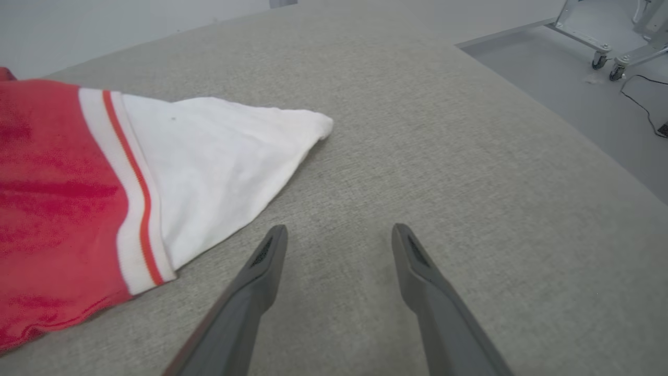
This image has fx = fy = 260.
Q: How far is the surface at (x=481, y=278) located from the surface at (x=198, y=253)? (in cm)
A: 12.7
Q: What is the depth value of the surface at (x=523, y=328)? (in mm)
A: 99
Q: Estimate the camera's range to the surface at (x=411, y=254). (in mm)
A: 87
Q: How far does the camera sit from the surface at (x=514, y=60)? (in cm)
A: 105.2
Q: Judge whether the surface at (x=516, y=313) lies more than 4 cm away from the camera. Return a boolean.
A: True
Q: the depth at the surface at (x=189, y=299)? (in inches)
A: 4.3
